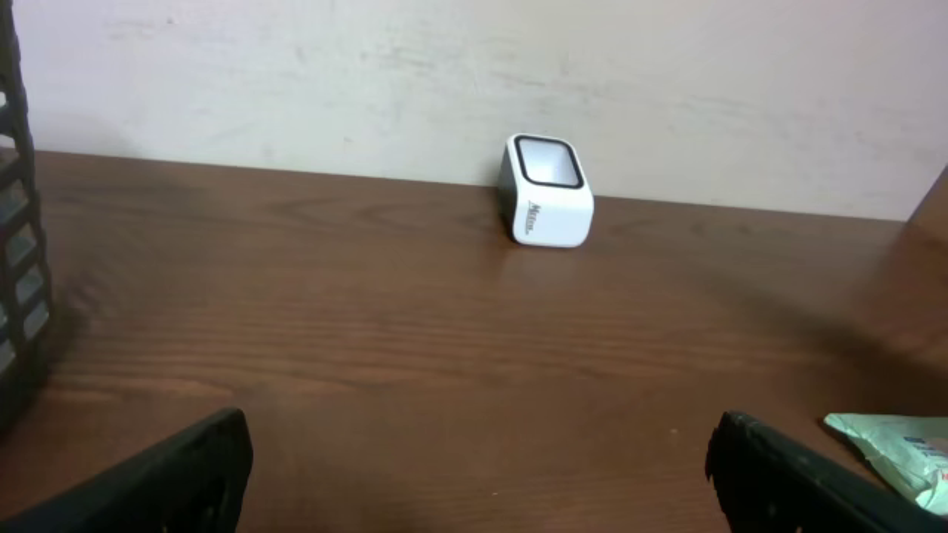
* **gripper approach distance the crinkled snack packet:** 17.3 cm
* **the crinkled snack packet left/right of gripper:** Right
* **in-hand camera vertical offset from the gripper's centerline to the crinkled snack packet:** Down: 18.1 cm
